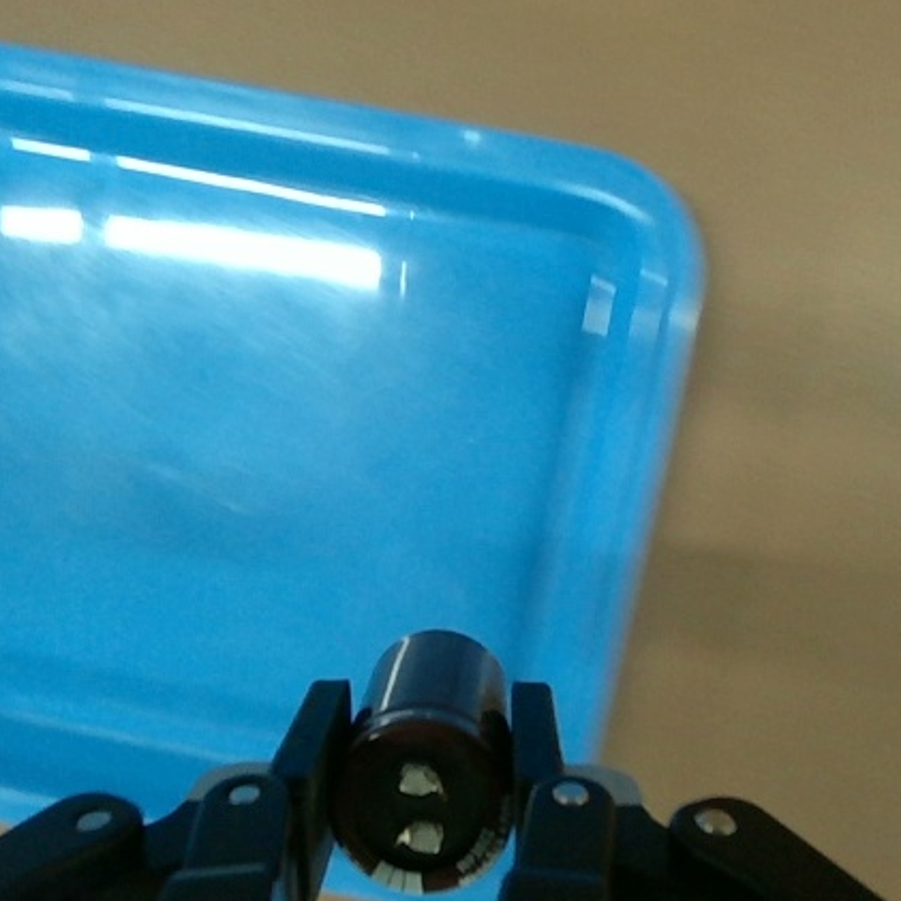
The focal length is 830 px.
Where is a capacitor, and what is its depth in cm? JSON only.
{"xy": [424, 754], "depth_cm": 13.4}
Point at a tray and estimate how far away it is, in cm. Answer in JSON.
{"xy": [217, 459], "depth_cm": 29.8}
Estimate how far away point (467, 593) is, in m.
0.302
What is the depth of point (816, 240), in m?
0.276
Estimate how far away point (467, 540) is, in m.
0.299
